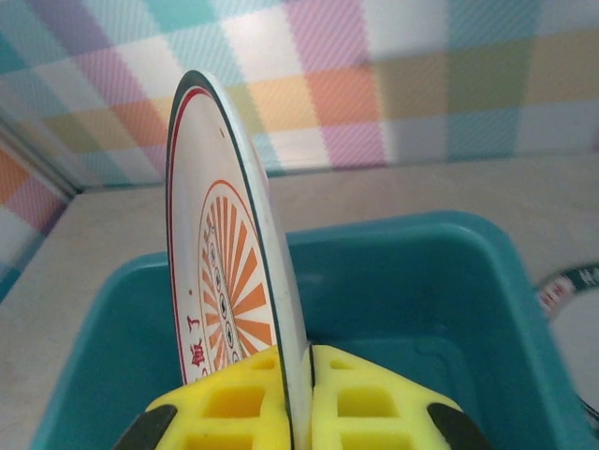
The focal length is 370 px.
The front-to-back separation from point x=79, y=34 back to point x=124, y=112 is 0.10 m.
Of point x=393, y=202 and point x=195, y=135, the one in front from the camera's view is point x=195, y=135.
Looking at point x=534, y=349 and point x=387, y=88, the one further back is point x=387, y=88.
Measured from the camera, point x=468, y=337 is 0.35 m away.
